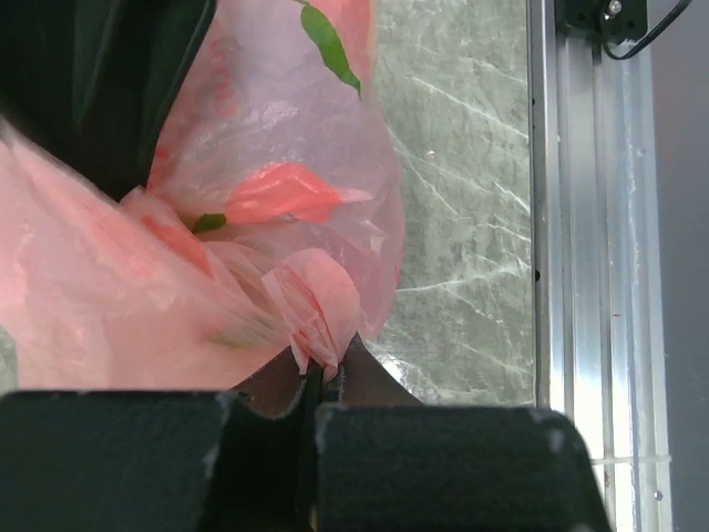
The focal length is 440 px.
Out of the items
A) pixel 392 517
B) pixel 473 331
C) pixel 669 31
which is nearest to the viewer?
pixel 392 517

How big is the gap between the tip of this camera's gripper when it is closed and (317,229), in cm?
5.1

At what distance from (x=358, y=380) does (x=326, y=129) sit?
12.5 centimetres

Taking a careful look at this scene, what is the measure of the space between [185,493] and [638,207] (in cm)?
36.4

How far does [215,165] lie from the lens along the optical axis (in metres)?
0.167

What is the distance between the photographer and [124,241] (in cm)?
12.2

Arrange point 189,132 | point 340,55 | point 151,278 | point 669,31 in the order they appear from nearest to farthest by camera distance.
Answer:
1. point 151,278
2. point 189,132
3. point 340,55
4. point 669,31

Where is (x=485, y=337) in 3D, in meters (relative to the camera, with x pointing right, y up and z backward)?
(0.088, -0.046, -0.288)

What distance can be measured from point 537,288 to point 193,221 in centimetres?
23.1

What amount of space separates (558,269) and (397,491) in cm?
30.5

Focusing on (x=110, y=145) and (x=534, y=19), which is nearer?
(x=110, y=145)

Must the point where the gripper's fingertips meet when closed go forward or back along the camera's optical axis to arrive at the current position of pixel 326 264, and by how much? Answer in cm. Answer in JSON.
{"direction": "back", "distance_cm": 4.6}

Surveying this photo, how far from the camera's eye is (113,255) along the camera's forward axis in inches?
4.83

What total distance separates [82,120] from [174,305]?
0.055m

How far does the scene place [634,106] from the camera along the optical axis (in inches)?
12.66

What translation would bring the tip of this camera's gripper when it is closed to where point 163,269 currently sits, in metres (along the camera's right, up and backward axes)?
(-0.049, 0.017, 0.025)

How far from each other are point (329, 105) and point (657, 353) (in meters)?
0.287

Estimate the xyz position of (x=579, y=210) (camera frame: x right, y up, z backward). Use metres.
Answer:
(0.162, 0.042, -0.307)

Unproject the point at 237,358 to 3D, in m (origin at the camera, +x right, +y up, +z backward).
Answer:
(-0.036, -0.028, -0.134)

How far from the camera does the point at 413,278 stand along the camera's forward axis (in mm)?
284

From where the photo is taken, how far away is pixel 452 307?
0.939ft

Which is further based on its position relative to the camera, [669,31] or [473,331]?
[669,31]

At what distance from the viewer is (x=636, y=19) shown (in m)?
0.320

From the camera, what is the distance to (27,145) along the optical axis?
4.30 inches

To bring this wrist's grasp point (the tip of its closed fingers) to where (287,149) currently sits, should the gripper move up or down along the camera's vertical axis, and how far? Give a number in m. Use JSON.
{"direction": "up", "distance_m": 0.066}

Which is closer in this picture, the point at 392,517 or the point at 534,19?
the point at 392,517

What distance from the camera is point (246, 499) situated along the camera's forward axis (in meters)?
0.046
